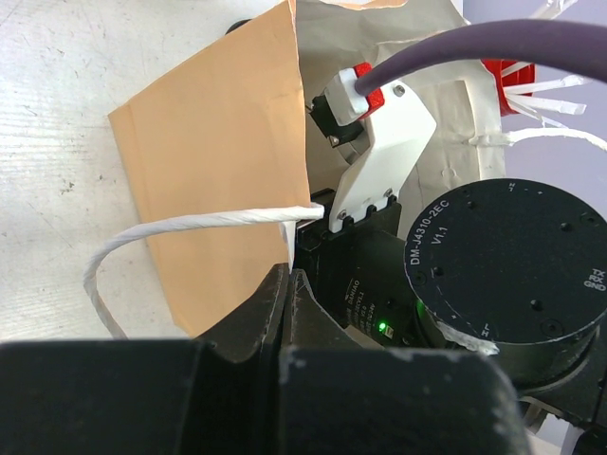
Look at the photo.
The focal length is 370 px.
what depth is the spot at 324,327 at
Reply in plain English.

Close to 8.6cm.

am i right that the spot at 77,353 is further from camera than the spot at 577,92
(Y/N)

N

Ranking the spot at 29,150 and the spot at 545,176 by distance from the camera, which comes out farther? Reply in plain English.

That's the spot at 545,176.

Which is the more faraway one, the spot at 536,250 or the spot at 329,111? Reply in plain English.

The spot at 329,111 is further away.

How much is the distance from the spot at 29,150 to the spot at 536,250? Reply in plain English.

My estimate is 34.0cm.

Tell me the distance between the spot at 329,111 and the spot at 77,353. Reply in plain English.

Roughly 14.1cm in a straight line.

